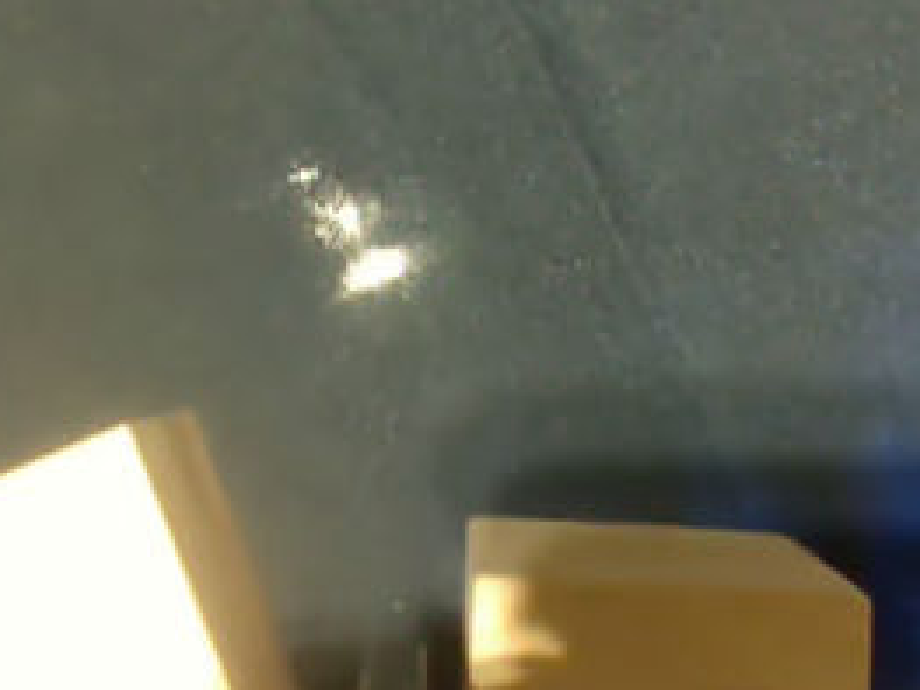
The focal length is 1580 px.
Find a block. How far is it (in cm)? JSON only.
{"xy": [666, 639], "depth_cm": 23.6}
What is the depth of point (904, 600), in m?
0.296
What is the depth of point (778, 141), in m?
0.300
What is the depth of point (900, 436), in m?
0.298
